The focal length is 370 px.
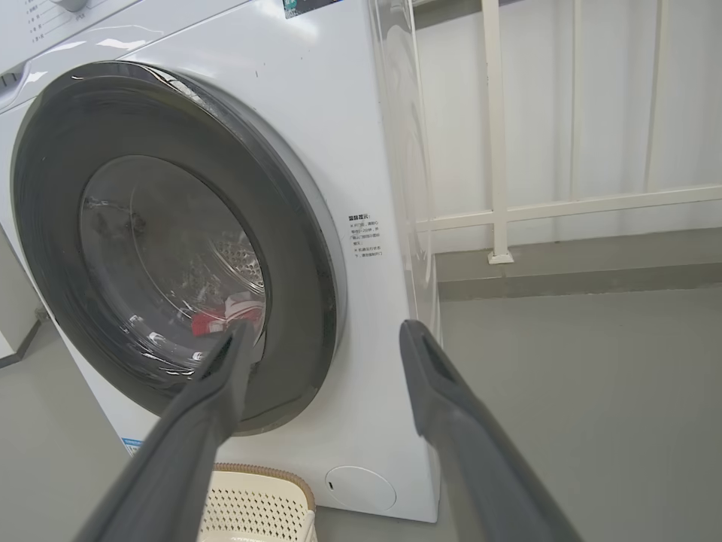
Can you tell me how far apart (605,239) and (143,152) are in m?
1.196

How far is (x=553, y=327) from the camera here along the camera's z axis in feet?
3.119

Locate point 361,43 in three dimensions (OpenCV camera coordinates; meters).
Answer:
(0.000, -0.186, 0.299)

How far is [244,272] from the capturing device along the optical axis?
19.77 inches

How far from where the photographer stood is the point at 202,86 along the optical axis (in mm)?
311

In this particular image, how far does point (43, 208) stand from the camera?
40.5cm

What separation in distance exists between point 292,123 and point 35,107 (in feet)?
0.933

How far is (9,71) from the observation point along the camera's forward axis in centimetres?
37.0

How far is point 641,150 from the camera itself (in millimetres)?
952

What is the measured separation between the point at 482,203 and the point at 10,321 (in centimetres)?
173.2

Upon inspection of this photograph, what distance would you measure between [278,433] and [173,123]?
0.410 m

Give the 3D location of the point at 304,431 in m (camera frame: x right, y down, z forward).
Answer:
(-0.075, 0.215, 0.485)

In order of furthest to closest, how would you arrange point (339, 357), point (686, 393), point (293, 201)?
point (686, 393) > point (339, 357) > point (293, 201)

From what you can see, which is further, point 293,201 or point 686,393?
point 686,393

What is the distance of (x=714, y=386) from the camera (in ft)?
2.297

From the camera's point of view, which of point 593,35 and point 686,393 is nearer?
point 686,393

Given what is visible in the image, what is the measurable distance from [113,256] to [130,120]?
0.235 m

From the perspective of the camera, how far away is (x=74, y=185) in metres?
0.396

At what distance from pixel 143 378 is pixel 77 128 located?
0.329 metres

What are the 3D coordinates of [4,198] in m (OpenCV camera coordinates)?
(-0.486, -0.100, 0.435)

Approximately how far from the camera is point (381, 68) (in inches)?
12.34

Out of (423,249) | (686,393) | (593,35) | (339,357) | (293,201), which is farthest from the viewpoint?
(593,35)
